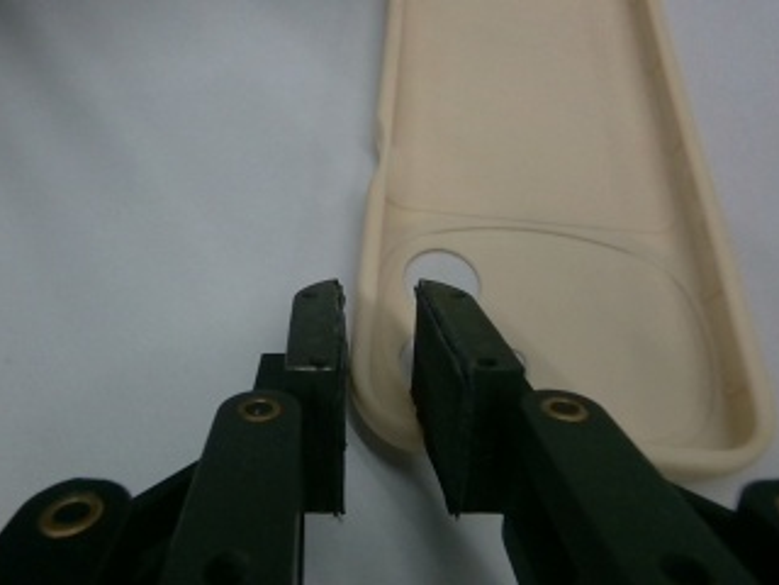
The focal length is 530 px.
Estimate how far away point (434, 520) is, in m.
0.087
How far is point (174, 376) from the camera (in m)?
0.113
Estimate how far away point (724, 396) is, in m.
0.094
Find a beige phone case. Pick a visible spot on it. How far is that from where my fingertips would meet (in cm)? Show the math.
Where the fingertips would meet: at (374, 322), depth ≈ 11.2 cm
Beige phone case: at (544, 181), depth ≈ 12.6 cm
Forward = object depth - fingertip depth = 12.6 - 11.2 = 1.4 cm
Right of the fingertips ≈ 4.2 cm
Down from the fingertips ≈ -3.3 cm
Distance = √(forward² + right² + down²) = √(1.4² + 4.2² + (-3.3)²) = 5.5 cm
